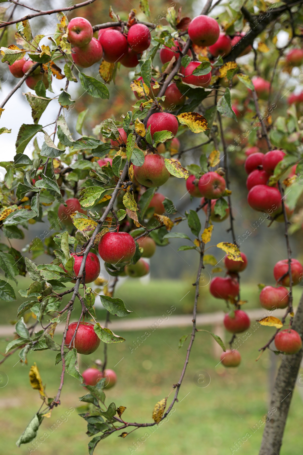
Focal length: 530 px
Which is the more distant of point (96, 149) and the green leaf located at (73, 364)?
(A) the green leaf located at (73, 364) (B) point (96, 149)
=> B
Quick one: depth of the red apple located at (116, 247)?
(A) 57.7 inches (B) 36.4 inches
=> B
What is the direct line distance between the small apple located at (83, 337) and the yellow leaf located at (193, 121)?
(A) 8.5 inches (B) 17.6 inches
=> B
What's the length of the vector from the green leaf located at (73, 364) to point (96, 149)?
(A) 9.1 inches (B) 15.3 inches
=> B
